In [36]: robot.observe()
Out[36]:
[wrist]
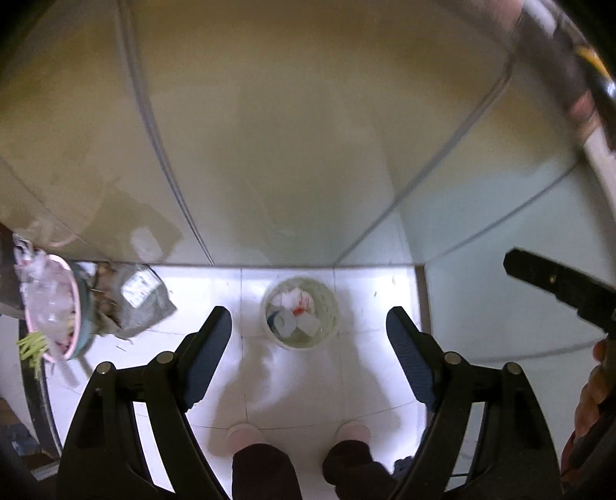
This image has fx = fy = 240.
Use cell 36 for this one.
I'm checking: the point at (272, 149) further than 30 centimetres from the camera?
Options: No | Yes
No
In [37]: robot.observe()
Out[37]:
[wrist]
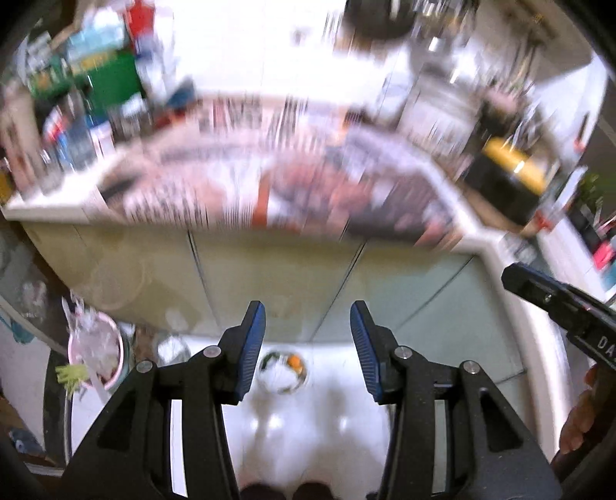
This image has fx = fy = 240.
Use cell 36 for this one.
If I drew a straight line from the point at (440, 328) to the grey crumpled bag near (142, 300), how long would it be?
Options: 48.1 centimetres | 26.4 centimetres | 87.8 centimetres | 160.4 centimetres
87.8 centimetres
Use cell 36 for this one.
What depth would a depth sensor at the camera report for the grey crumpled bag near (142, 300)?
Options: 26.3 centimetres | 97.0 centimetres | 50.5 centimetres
50.5 centimetres
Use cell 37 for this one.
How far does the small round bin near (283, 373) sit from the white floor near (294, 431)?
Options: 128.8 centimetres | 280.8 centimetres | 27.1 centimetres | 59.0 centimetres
27.1 centimetres
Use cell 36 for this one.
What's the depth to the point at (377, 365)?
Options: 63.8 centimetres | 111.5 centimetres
63.8 centimetres
